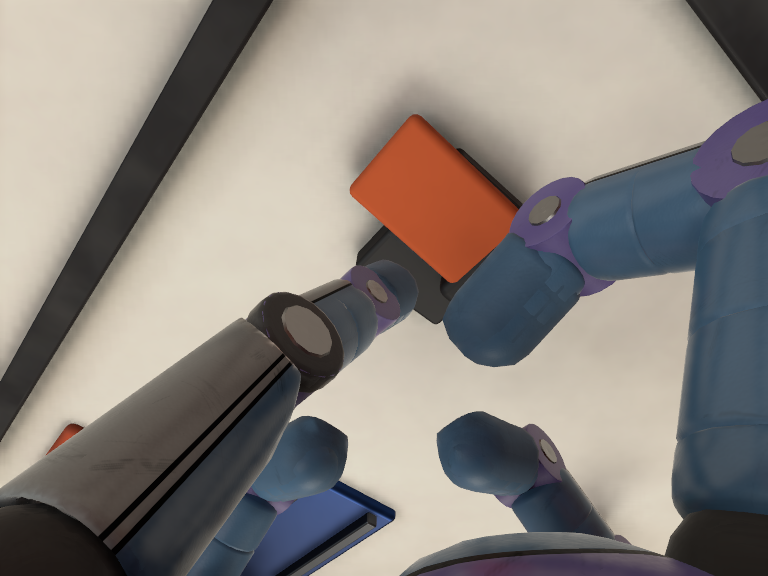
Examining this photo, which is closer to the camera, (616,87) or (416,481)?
(616,87)

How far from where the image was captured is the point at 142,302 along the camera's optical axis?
292mm

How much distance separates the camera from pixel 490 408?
1.091 feet

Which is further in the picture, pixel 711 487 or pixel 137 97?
pixel 137 97

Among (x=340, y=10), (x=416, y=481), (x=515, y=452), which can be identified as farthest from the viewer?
(x=416, y=481)

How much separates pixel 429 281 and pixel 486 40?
11.6 cm

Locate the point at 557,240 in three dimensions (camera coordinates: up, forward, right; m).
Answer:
(0.010, 0.102, 0.036)

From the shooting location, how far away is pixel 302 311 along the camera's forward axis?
0.342 feet

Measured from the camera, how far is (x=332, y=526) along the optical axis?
401 mm

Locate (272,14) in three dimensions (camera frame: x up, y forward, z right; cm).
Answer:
(11.5, 20.8, -4.7)

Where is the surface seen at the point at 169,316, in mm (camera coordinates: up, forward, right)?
(-17, 297, -130)

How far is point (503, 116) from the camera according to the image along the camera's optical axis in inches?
8.96

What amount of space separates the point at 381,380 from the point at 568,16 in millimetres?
223

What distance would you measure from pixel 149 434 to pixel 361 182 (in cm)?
17.9

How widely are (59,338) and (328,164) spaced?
0.637 feet

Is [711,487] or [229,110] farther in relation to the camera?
[229,110]

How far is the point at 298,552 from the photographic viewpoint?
0.424m

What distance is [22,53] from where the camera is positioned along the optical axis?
0.219 meters

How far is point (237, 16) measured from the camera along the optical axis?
0.196 metres

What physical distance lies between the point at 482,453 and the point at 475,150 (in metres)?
0.152

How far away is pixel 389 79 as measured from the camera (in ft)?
0.723

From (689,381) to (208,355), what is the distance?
0.072 metres

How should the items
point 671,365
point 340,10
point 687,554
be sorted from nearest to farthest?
point 687,554 < point 340,10 < point 671,365
